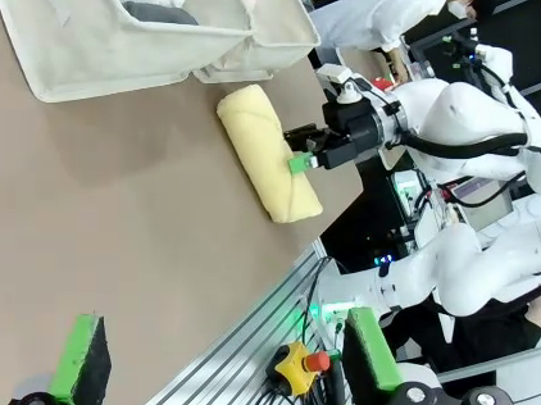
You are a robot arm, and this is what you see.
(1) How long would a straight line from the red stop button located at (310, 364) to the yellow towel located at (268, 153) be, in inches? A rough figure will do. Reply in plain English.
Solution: As the crow flies, the red stop button located at (310, 364) to the yellow towel located at (268, 153) is 16 in.
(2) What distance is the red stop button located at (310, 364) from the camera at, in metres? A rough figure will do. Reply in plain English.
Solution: The red stop button located at (310, 364) lies at roughly 0.82 m from the camera.
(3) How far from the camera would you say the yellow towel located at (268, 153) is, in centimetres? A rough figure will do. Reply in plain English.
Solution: The camera is separated from the yellow towel located at (268, 153) by 69 cm.
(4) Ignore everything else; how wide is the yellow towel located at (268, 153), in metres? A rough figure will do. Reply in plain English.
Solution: The physical width of the yellow towel located at (268, 153) comes out to 0.08 m.
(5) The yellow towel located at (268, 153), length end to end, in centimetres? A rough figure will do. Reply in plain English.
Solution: At full length, the yellow towel located at (268, 153) measures close to 22 cm.
